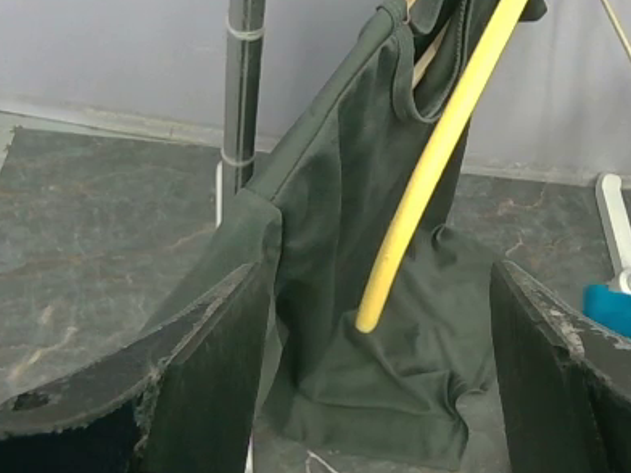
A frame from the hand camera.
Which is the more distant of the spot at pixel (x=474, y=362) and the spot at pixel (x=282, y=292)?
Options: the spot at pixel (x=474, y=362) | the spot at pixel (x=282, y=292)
the spot at pixel (x=474, y=362)
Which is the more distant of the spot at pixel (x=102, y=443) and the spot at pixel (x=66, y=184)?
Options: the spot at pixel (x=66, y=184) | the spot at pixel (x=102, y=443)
the spot at pixel (x=66, y=184)
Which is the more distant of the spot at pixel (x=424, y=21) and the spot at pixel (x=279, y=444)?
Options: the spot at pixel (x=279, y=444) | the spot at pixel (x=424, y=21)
the spot at pixel (x=279, y=444)
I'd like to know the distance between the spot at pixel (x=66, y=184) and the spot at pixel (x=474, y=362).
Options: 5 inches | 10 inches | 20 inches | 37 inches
20 inches
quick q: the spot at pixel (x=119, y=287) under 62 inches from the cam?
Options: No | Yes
Yes
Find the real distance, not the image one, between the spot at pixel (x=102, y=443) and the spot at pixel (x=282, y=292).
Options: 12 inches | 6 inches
12 inches
